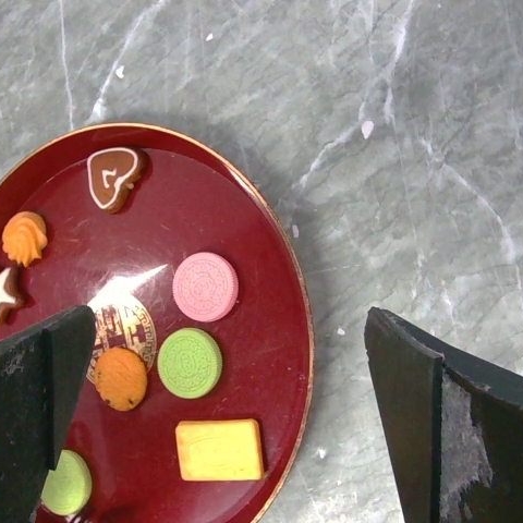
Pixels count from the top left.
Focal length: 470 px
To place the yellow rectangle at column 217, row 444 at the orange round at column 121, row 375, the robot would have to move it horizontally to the left in the image.
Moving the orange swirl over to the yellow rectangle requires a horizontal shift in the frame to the right.
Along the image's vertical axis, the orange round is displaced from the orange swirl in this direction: down.
